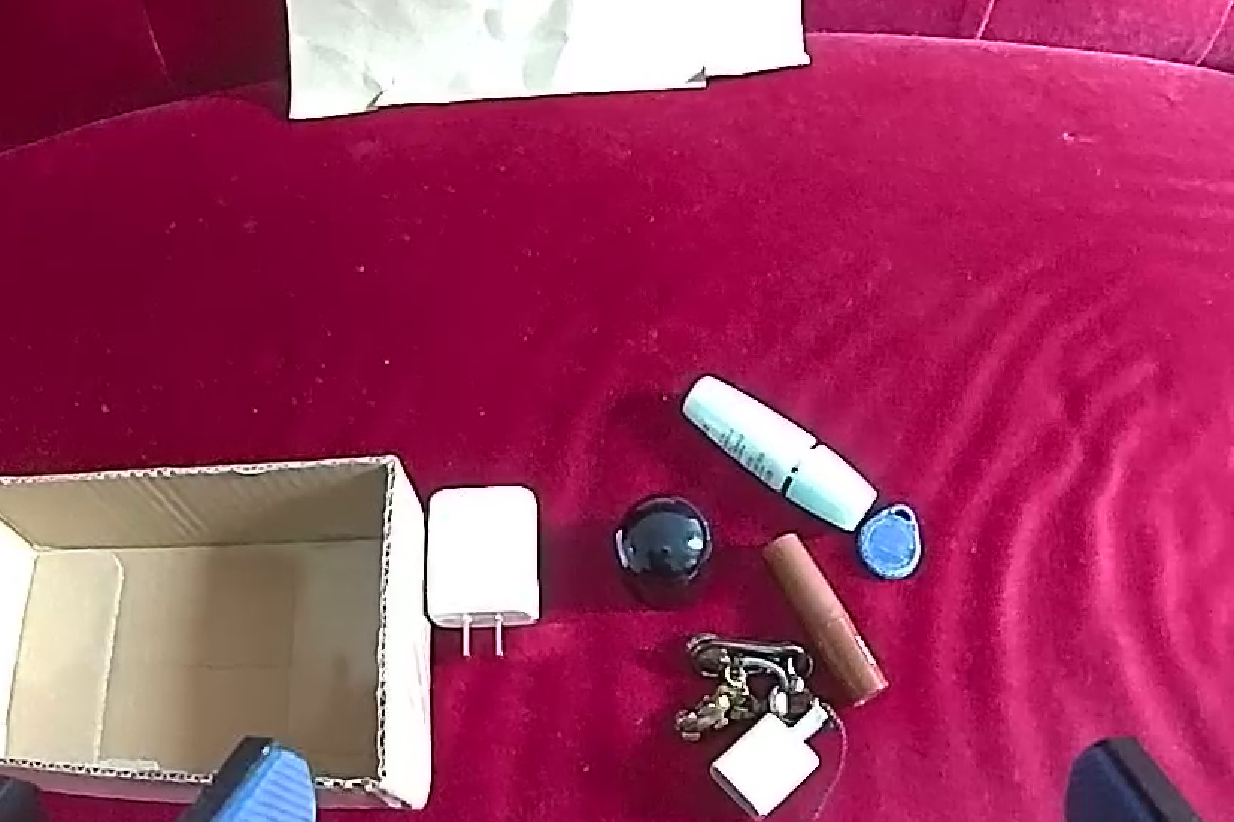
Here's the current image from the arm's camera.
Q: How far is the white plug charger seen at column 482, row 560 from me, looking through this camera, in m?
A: About 0.35 m.
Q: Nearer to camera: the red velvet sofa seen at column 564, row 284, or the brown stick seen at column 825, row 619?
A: The nearer one is the brown stick.
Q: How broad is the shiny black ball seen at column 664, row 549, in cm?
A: Looks like 4 cm.
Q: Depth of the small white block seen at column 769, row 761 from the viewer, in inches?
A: Maybe 13 in.
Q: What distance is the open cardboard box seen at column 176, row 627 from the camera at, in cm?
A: That's 35 cm.
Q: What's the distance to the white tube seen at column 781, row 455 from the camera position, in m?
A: I'd say 0.38 m.
